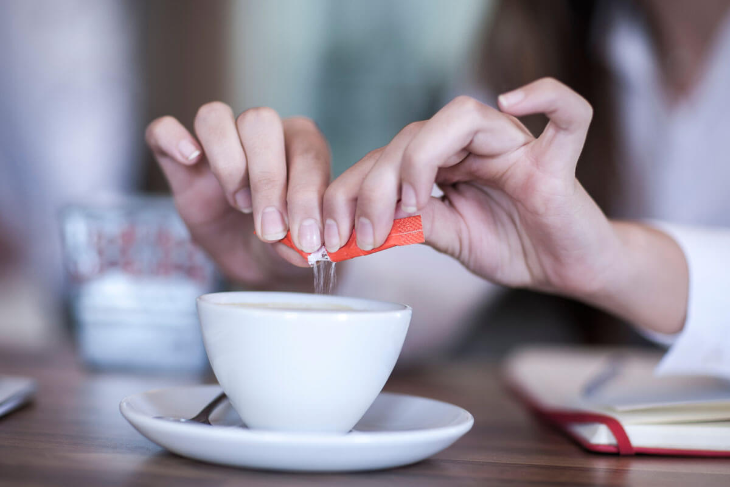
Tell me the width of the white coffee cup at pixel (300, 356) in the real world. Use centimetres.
~7.7 centimetres

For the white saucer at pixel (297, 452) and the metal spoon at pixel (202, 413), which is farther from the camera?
the metal spoon

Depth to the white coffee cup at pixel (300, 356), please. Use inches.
~15.0 inches

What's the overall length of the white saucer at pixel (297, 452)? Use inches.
~5.4 inches

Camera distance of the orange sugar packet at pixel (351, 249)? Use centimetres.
~44.4 centimetres

